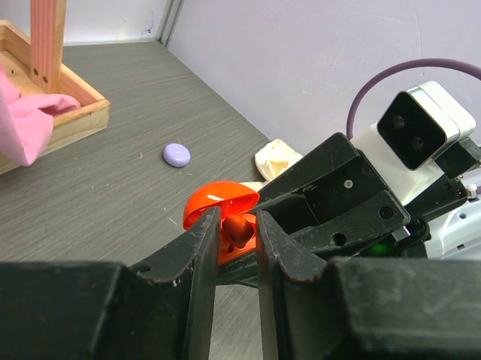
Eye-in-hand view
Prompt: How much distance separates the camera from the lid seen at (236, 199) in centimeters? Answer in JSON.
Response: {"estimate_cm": 15.8}

